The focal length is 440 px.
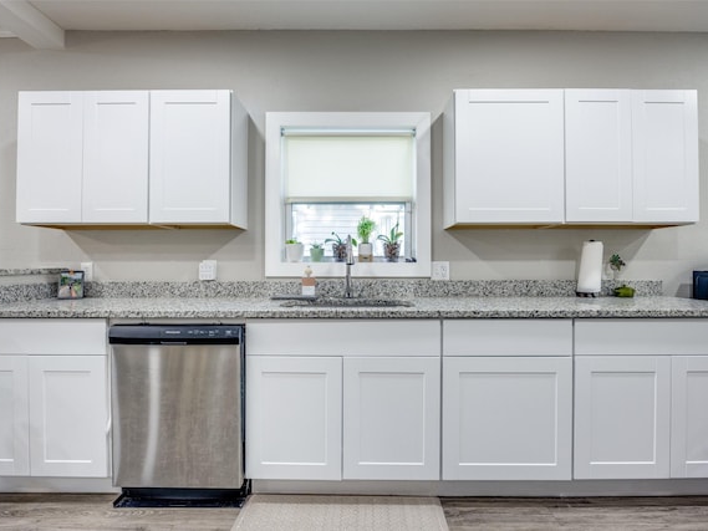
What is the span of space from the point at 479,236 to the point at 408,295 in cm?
55

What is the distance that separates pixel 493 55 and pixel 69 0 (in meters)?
2.41

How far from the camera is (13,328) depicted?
1.97m

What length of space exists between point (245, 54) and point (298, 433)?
218 centimetres

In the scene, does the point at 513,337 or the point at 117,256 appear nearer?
the point at 513,337

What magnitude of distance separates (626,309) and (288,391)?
1.61 metres

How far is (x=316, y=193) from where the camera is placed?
8.89ft

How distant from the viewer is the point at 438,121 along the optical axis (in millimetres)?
2659

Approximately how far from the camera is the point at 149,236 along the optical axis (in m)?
2.62

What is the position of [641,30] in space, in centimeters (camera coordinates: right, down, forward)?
(171, -140, 270)

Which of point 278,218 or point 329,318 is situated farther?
point 278,218

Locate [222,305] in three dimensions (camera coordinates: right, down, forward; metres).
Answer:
(-0.66, 0.20, 2.19)

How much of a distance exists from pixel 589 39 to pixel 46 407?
11.6ft

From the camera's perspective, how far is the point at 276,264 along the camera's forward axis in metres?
2.62

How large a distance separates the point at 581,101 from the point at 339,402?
1954 millimetres

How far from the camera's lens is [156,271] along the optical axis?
2.62 meters

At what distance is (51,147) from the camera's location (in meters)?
2.25

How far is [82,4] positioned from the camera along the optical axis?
237 cm

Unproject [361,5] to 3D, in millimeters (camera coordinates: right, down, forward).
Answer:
(39, -1418, 2411)

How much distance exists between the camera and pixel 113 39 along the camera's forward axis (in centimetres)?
262
